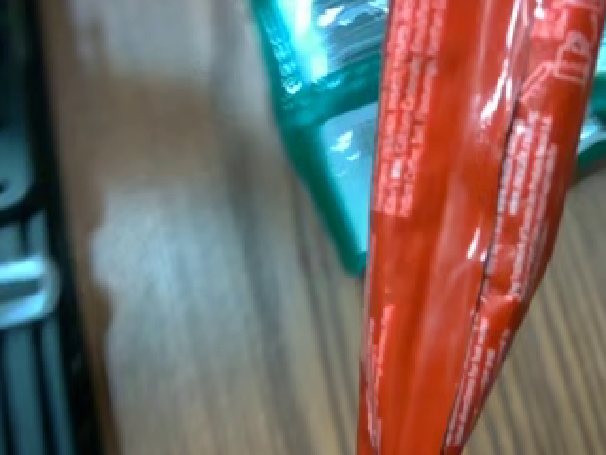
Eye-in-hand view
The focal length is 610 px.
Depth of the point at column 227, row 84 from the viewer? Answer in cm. 31.1 centimeters
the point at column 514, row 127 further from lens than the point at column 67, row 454 No
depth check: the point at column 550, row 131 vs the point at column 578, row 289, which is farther The point at column 578, row 289
